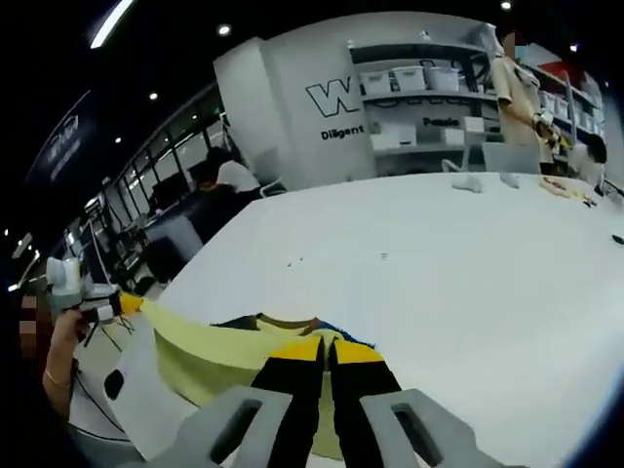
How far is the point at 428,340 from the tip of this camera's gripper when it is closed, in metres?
0.21

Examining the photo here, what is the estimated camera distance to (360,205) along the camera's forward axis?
2.318 ft

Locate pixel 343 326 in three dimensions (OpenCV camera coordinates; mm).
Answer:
(33, 136, 322)

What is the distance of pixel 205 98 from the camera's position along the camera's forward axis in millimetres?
2487

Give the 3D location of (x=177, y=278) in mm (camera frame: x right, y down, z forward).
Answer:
(-524, 123, 600)

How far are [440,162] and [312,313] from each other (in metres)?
2.50

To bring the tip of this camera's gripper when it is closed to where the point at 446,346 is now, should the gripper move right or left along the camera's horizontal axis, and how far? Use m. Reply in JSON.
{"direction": "right", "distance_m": 0.168}

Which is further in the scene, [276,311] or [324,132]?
[324,132]

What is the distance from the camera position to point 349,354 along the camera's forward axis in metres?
0.09

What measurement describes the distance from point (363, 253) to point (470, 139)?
4.810ft

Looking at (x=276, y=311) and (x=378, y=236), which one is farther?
(x=378, y=236)

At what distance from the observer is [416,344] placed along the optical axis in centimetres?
25.6

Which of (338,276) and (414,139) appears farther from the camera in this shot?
(414,139)

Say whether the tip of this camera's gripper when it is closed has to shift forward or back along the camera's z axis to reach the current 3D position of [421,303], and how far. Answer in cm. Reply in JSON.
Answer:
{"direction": "forward", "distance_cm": 18.7}

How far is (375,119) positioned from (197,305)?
2.51 meters

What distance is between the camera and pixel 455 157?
1956mm

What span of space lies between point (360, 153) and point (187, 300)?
8.005ft

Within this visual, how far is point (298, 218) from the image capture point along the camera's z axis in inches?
29.02

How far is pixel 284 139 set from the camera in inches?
84.81

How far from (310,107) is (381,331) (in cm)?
260.7

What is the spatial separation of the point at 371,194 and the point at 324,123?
196.6 centimetres

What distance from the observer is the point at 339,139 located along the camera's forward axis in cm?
231.8

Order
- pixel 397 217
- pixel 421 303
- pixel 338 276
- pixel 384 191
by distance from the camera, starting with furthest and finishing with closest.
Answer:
pixel 384 191 → pixel 397 217 → pixel 338 276 → pixel 421 303

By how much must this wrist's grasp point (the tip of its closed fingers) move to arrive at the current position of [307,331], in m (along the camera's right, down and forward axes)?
(-0.038, 0.092, 0.196)

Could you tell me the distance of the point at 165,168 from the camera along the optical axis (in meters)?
3.32

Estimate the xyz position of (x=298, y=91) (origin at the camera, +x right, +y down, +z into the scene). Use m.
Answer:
(-0.307, -1.904, 2.027)

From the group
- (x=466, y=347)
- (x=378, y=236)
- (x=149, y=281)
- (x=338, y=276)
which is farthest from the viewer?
(x=149, y=281)
